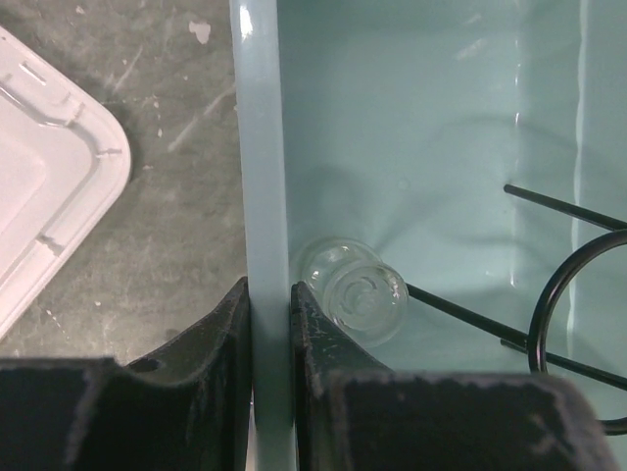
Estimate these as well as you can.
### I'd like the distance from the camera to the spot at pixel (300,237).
The depth is 264 millimeters.

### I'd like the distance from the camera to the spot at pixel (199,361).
The depth is 77 millimeters.

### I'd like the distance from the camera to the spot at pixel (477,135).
The depth is 285 millimeters.

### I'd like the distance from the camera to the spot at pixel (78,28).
The depth is 220 millimeters.

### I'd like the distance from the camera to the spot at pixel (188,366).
The depth is 74 millimeters.

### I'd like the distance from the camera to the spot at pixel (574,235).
The depth is 261 millimeters.

